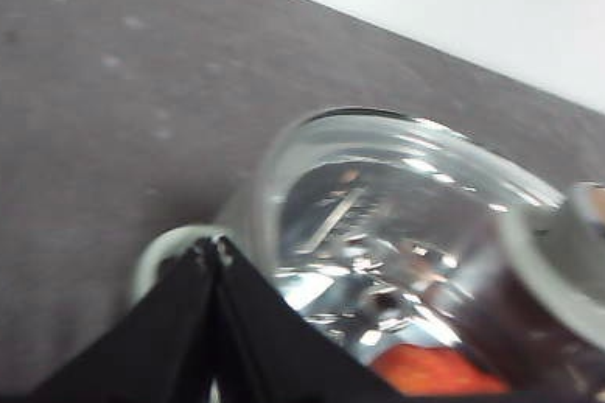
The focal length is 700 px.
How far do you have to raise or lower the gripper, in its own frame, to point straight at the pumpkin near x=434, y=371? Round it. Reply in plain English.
The gripper should go 12 cm down.
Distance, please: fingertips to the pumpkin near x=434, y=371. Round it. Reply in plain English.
Estimated at 18 cm.
